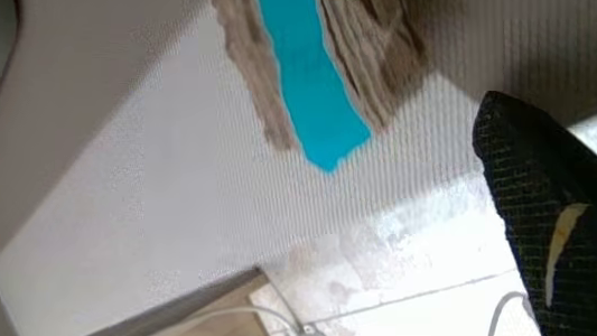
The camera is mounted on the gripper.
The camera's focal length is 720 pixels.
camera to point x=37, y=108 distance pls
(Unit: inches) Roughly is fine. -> Around 12 in.
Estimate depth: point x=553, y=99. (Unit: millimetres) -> Around 140 mm.
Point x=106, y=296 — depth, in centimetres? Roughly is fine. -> Around 34 cm.
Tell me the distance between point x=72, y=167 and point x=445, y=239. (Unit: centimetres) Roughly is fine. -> Around 55 cm.
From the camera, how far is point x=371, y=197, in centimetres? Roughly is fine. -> Around 18 cm.
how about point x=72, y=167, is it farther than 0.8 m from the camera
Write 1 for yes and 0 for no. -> 0
